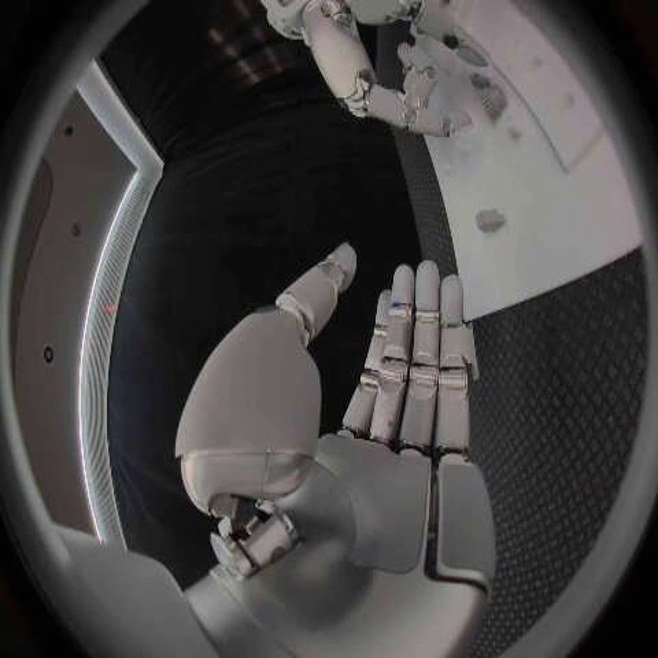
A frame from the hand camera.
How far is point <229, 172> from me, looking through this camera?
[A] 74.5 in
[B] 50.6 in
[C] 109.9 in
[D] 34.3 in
[D]
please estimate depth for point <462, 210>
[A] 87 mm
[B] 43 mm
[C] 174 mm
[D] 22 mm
[C]
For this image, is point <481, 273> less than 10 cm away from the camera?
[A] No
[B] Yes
[A]
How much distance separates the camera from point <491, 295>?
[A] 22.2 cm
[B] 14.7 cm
[B]
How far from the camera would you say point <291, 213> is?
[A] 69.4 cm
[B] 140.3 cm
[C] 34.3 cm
[A]
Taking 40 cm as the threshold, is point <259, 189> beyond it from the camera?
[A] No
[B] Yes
[B]
